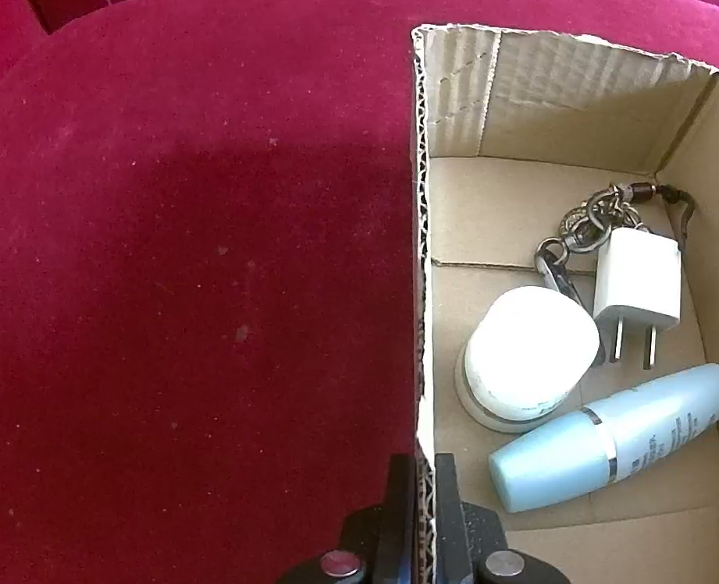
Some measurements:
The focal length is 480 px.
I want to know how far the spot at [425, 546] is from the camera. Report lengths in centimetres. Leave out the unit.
7.7

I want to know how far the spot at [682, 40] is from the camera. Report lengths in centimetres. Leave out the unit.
24.7

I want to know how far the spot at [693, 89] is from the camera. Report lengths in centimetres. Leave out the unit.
13.8

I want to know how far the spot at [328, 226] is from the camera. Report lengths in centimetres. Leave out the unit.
18.5

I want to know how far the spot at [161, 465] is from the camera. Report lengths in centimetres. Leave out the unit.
14.6

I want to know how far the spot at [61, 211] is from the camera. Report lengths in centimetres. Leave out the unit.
20.7

